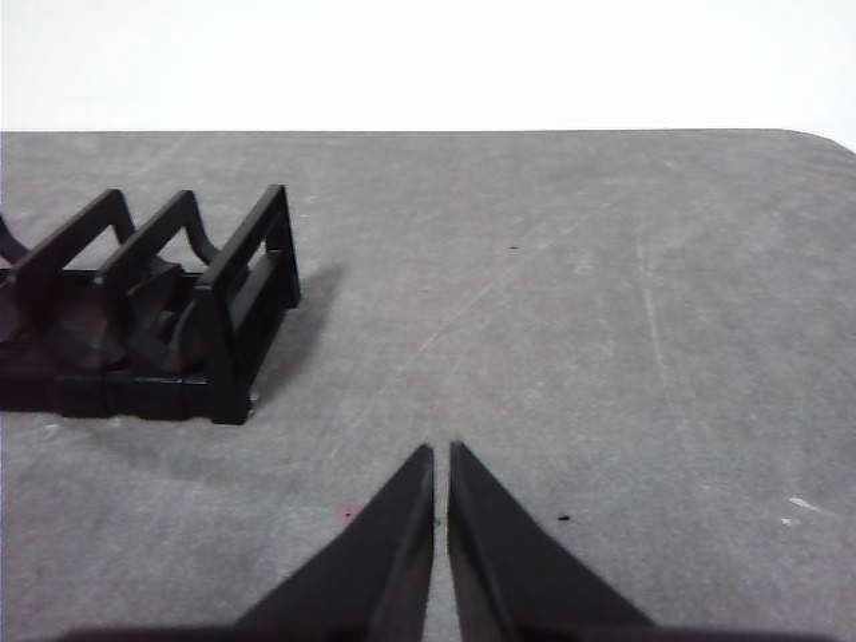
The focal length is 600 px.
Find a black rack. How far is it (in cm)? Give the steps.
Position in the image: (143, 337)
Edges: (150, 220), (150, 417)
Apparent span = 417 - 220 = 197 px
Real span ≈ 9.9 cm
Distance = focal length · real span / apparent span = 600 · 9.9 / 197 = 30.2 cm
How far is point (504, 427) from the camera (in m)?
0.29
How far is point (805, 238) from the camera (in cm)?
46.0
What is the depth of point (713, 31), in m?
0.62
